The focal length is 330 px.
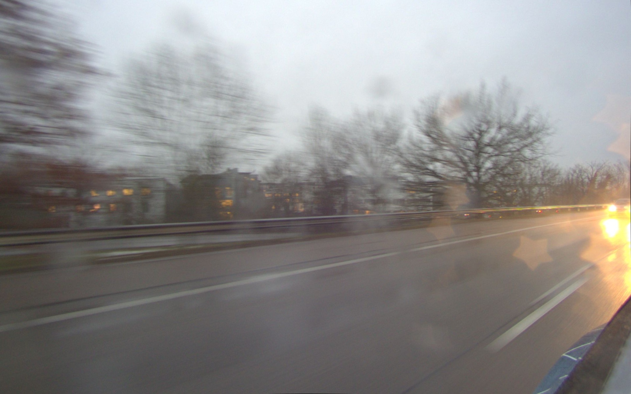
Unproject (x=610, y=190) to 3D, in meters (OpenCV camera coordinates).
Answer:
(59.11, -0.58, 64.49)

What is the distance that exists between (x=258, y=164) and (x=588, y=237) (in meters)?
13.8

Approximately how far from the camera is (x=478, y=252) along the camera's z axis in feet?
27.9

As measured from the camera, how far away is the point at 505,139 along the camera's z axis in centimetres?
2693

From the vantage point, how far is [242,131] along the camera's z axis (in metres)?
16.5

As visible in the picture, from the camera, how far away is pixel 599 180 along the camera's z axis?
6555cm

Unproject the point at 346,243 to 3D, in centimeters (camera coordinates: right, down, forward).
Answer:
(109, 152, 1016)

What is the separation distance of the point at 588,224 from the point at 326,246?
54.2 feet

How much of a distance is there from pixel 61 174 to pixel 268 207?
124ft

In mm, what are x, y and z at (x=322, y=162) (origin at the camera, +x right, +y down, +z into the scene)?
(776, -2056, 22264)

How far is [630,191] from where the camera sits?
2871 inches

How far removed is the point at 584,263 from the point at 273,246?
7556 mm

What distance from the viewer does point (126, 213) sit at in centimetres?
2790

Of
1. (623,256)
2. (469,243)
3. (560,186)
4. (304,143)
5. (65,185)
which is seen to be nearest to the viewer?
(623,256)

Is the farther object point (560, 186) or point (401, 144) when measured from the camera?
point (560, 186)

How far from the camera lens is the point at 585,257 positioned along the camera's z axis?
7.82 m

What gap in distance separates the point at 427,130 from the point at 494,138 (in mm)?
5379

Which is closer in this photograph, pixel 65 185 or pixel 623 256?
pixel 623 256

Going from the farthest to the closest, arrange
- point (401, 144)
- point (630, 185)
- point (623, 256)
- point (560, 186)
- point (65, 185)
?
point (630, 185), point (560, 186), point (401, 144), point (65, 185), point (623, 256)

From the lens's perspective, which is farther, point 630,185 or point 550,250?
point 630,185

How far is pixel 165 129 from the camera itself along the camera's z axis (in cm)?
1473

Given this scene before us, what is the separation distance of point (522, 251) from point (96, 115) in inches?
583

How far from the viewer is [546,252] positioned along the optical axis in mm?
8593
